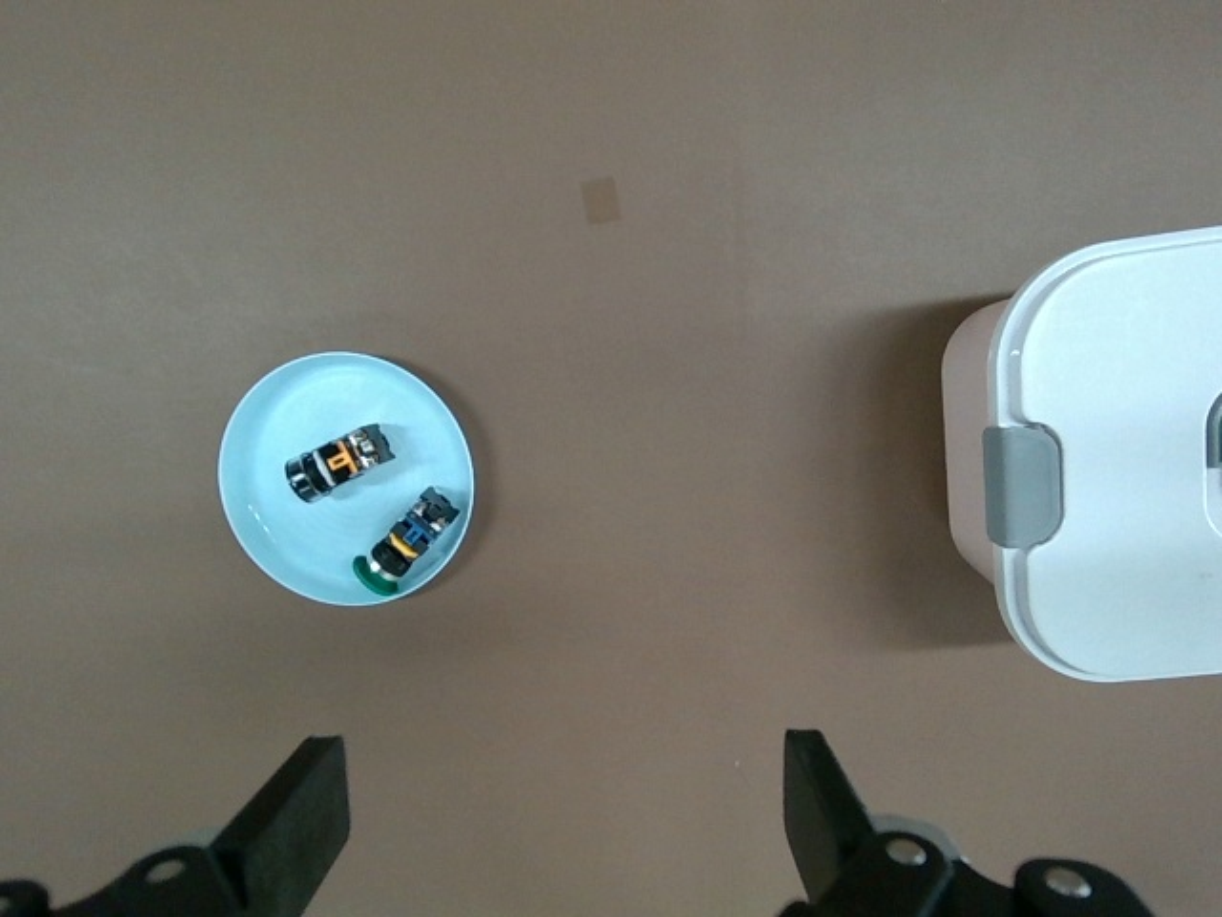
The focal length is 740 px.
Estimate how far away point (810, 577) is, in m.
0.553
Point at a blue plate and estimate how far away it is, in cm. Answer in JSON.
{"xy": [316, 400], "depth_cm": 54.0}
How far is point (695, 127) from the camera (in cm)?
50.8
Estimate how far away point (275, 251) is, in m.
0.527
